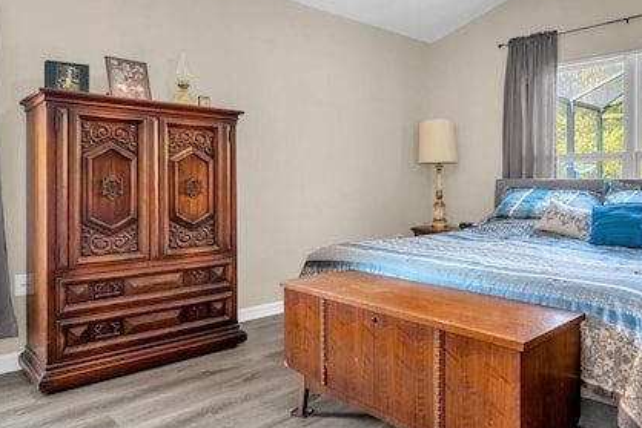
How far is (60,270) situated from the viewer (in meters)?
2.80

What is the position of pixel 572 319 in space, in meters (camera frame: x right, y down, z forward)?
(0.84, 0.35, 1.63)

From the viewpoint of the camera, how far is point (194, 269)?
10.6ft

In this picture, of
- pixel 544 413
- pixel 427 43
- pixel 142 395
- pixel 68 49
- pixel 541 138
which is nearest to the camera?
pixel 544 413

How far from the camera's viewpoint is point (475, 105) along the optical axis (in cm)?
468

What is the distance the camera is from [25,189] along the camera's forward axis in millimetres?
3148

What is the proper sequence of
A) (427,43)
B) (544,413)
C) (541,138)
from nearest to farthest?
(544,413) → (541,138) → (427,43)

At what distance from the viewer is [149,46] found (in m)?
3.49

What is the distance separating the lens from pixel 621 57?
12.0 feet

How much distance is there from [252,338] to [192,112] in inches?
60.5

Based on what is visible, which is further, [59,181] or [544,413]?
[59,181]

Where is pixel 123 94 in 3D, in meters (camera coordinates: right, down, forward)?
(-1.15, -0.72, 3.14)

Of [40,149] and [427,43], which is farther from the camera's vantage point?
[427,43]

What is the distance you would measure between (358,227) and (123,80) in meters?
2.38

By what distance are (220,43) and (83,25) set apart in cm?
89

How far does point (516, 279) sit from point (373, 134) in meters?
2.99

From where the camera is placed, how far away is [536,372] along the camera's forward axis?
5.00 feet

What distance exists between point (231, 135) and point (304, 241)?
1326 millimetres

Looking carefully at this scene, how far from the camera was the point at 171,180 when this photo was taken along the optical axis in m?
3.12

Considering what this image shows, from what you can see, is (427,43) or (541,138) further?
(427,43)

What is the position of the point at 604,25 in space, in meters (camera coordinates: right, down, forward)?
(2.26, -1.50, 3.72)

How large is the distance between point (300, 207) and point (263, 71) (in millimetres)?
1139

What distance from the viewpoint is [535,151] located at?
412 cm
